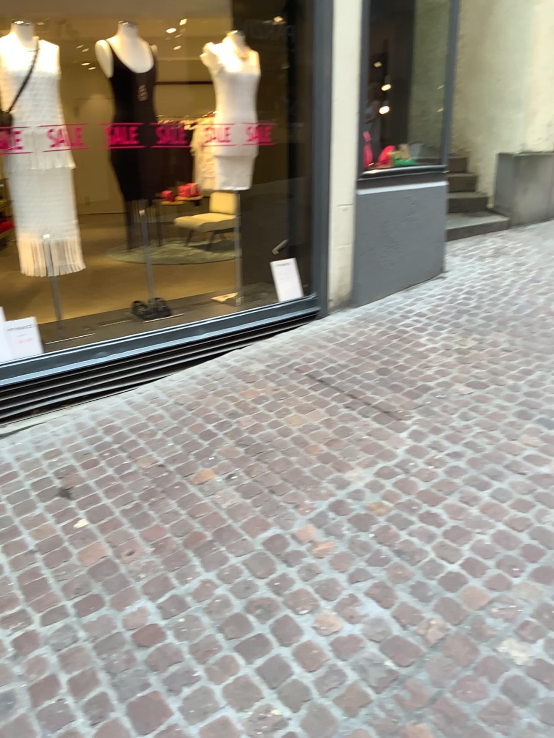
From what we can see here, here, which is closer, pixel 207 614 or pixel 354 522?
pixel 207 614

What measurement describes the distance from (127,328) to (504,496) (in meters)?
2.50

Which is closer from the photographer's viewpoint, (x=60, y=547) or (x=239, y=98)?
(x=60, y=547)

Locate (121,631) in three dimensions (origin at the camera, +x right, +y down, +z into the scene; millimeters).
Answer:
(-501, 877, 1979)

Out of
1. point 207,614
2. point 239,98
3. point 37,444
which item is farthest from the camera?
point 239,98

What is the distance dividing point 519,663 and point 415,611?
0.33 meters

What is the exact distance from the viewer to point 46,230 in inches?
134

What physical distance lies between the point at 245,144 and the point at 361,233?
1127 millimetres

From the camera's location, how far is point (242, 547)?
91.0 inches

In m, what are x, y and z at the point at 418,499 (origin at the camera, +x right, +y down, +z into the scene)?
(0.58, 0.56, 2.49)

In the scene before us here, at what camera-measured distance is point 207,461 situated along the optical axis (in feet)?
9.43

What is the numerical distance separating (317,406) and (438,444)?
0.69 m

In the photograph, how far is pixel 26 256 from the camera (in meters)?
3.42

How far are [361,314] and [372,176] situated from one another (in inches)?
46.8

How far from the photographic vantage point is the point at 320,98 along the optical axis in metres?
4.12

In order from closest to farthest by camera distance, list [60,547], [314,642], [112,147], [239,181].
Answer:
[314,642] → [60,547] → [112,147] → [239,181]

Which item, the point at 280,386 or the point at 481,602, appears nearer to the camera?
the point at 481,602

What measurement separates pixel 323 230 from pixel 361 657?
3155mm

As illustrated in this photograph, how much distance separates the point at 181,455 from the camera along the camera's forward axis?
293cm

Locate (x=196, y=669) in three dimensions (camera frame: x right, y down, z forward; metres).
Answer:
(-0.24, 0.92, 1.83)

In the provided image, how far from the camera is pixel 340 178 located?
4301 millimetres

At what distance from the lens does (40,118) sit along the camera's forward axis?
3.19 m

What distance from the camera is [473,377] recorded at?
11.3 ft
